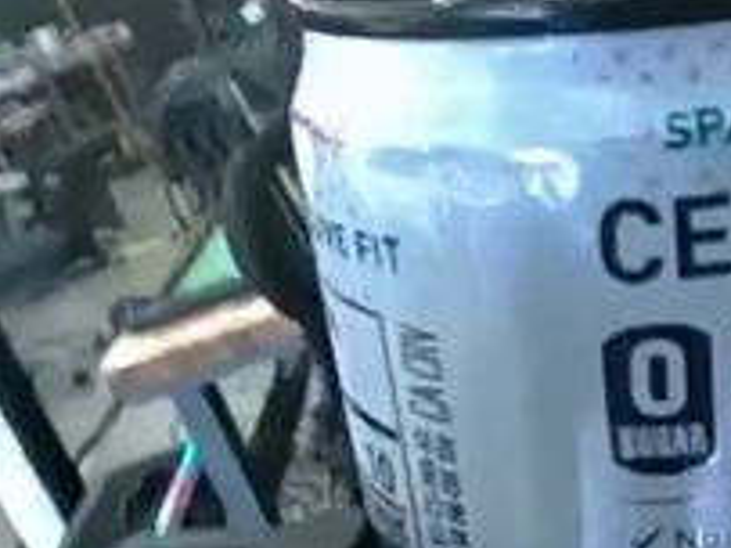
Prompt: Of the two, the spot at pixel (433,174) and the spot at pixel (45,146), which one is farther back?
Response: The spot at pixel (45,146).

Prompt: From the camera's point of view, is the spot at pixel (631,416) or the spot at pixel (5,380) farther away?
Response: The spot at pixel (5,380).

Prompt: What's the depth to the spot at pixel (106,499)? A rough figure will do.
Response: ~209 cm.

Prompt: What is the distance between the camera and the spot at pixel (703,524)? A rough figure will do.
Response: ~8 cm.

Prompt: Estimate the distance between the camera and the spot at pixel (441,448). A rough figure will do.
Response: ~9 cm.

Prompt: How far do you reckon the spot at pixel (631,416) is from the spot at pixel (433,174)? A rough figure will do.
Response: ~2 cm.

